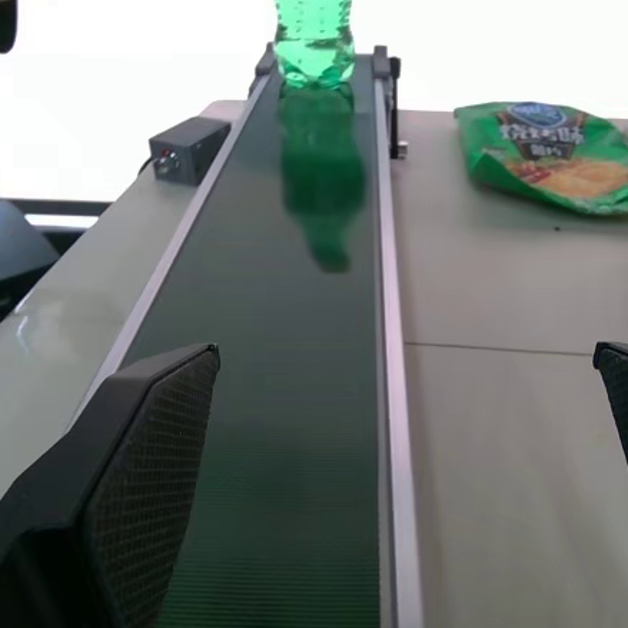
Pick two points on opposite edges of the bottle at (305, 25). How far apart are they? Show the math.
Actual span ≈ 5.3 cm
Opposite edges: (278, 25), (349, 25)
Span in the image = 349 - 278 = 71 px
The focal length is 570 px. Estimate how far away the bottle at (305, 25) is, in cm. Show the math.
Depth = focal length * actual span / span in the image = 570 * 5.3 / 71 = 42.5 cm
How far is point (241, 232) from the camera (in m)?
0.250
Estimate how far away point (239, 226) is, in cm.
25.4
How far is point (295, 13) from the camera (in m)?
0.408
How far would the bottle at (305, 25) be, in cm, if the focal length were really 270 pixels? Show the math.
Depth = focal length * actual span / span in the image = 270 * 5.3 / 71 = 20.2 cm
